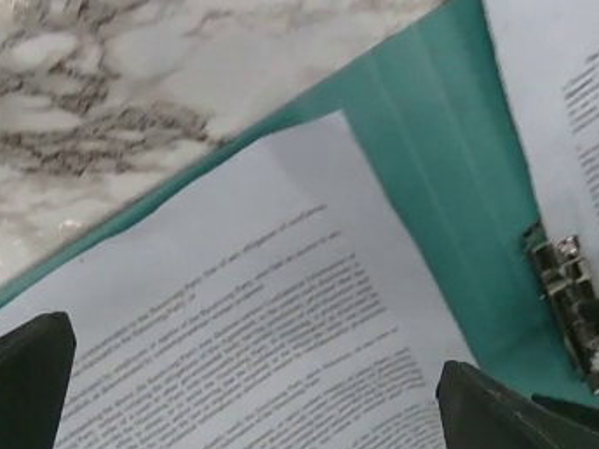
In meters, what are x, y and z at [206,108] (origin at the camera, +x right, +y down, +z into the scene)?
(-0.034, -0.042, 0.253)

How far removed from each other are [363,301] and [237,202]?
2.85 inches

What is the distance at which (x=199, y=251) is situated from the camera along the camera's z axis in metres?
0.267

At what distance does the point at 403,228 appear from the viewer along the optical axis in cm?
29.0

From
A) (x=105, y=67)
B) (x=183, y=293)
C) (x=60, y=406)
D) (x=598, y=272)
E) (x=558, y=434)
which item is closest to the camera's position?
(x=558, y=434)

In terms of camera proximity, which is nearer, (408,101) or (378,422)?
(408,101)

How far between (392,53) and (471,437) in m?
0.176

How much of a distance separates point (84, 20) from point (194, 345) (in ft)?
0.428

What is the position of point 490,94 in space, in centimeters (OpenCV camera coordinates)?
(7.7, -5.2, 28.3)

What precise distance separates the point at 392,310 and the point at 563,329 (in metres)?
0.088

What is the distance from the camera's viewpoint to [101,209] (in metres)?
0.252

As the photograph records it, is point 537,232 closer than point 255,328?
No

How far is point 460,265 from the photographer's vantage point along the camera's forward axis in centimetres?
30.4

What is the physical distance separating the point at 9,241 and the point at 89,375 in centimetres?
6.3

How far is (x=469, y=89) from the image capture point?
0.281 meters

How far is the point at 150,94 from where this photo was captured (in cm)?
24.5

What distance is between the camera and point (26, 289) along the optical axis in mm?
252

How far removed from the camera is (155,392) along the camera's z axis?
0.919ft

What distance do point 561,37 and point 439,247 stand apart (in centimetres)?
9.7

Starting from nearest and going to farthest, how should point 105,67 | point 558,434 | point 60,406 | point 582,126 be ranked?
point 558,434 < point 60,406 < point 105,67 < point 582,126

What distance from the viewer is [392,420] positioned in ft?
1.056

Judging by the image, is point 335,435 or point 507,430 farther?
point 335,435

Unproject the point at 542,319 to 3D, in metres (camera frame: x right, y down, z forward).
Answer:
(0.116, 0.046, 0.328)
